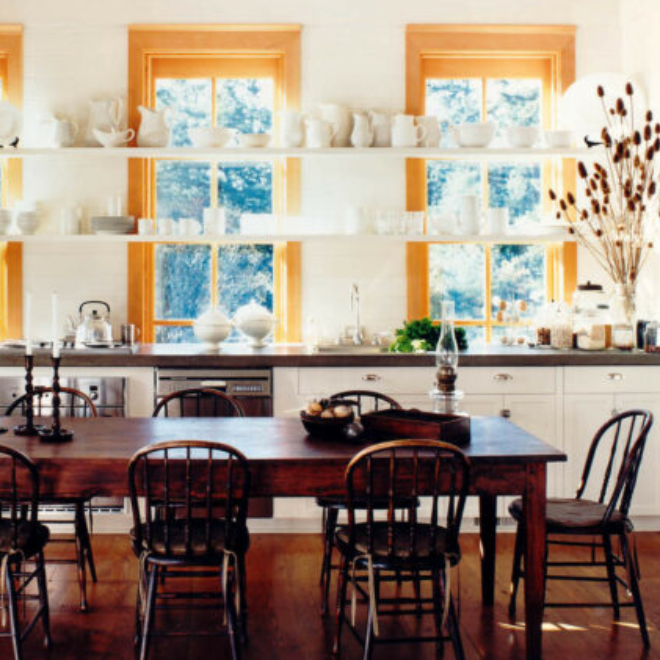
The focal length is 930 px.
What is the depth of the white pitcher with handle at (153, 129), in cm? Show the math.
Endpoints: (153, 108), (153, 147)
True size: about 23.4 cm
Size in the image = 147 - 108 = 39 px
Distance from the camera = focal length * true size / size in the image = 930 * 23.4 / 39 = 558.0 cm
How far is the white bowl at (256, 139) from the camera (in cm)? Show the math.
Endpoints: (238, 139), (270, 139)
True size: about 19.0 cm
Size in the image = 270 - 238 = 32 px
Distance from the camera = focal length * true size / size in the image = 930 * 19.0 / 32 = 552.2 cm
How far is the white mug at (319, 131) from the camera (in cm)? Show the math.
Endpoints: (318, 118), (318, 148)
True size: about 18.2 cm
Size in the image = 148 - 118 = 30 px
Distance from the camera = focal length * true size / size in the image = 930 * 18.2 / 30 = 564.2 cm
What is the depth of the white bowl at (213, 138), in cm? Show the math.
Endpoints: (189, 137), (232, 137)
True size: about 26.0 cm
Size in the image = 232 - 189 = 43 px
Distance from the camera = focal length * true size / size in the image = 930 * 26.0 / 43 = 562.3 cm
